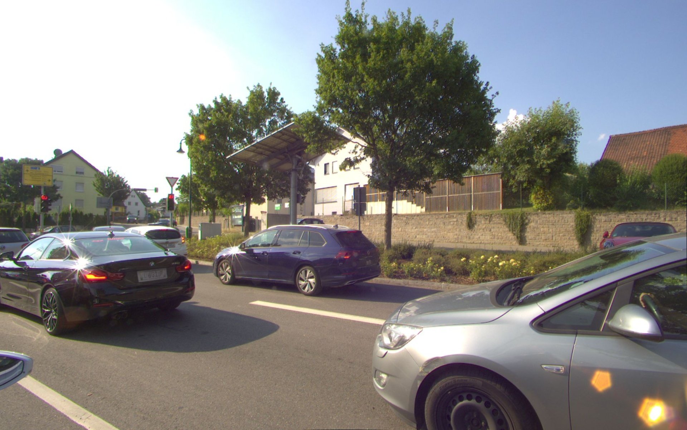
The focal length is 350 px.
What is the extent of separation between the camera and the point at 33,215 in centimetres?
4609

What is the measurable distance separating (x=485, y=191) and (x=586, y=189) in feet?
20.9

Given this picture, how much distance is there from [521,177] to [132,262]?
69.3 feet

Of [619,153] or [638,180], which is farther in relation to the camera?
[619,153]

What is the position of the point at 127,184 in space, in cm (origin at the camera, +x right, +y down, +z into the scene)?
(-3419, -557, 5539)

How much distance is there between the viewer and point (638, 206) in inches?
710

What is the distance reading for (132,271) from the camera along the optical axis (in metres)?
4.94

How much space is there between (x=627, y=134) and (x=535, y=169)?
25885 millimetres

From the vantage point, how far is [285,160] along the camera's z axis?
16.1 meters

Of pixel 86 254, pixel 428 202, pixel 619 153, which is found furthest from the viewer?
pixel 619 153

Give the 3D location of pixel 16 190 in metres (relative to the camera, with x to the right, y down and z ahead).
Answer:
(-39.16, -3.54, 42.04)

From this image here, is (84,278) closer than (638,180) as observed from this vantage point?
Yes

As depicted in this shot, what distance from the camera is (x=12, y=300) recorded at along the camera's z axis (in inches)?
257

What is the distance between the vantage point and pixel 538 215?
2029 cm

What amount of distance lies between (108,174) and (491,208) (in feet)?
184

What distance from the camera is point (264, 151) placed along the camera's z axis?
48.3 feet

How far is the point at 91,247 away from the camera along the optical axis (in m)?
5.37

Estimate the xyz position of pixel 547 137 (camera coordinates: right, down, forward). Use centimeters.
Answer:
(1194, -477, 2064)

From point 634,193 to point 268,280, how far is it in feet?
64.5

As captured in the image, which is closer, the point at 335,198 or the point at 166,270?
the point at 166,270

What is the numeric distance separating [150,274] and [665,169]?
2242cm

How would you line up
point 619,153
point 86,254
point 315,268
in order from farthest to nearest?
point 619,153, point 315,268, point 86,254

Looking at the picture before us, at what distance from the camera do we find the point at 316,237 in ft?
24.8
